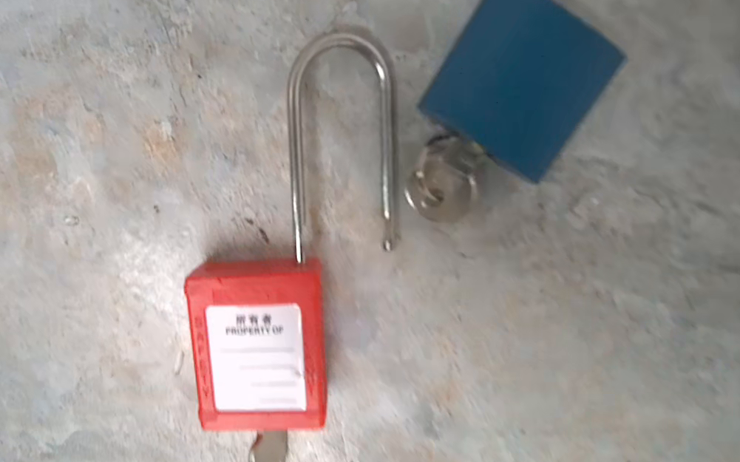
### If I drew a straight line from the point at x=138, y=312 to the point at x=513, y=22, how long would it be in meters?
0.133 m

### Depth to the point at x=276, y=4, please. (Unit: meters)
0.141 m

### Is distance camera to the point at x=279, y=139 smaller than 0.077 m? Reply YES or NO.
NO

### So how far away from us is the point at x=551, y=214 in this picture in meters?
0.157 m

